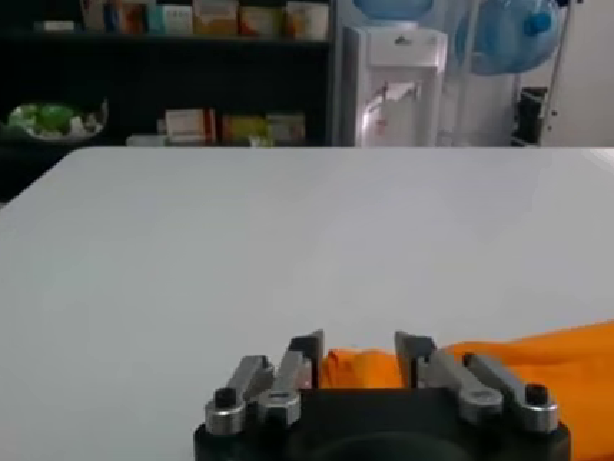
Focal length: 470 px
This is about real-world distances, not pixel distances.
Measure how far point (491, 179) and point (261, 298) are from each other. 14.0 in
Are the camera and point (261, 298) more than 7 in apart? yes
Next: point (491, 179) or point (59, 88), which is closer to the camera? point (491, 179)
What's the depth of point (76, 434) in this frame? 9.8 in
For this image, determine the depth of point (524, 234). 17.5 in
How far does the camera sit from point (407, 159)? 24.7 in
